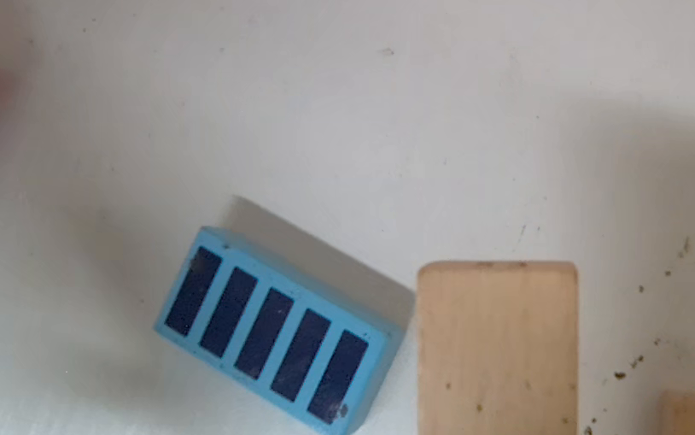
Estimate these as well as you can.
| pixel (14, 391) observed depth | 19.4 centimetres |
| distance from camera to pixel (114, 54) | 19.6 centimetres |
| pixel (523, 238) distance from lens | 15.0 centimetres |
